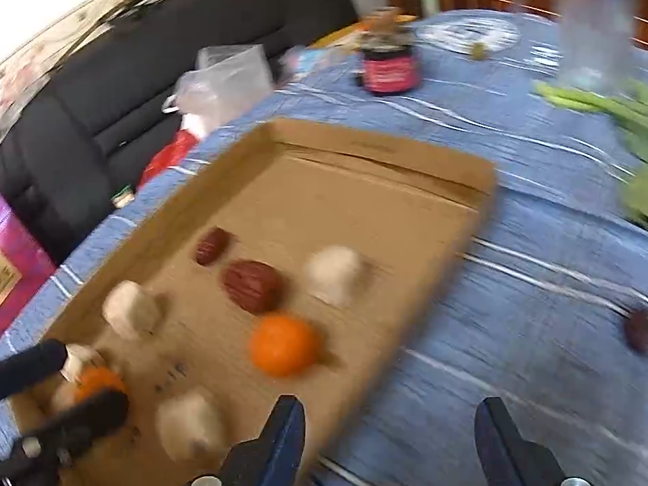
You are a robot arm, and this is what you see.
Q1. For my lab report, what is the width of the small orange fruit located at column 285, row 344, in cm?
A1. approx. 3.5cm

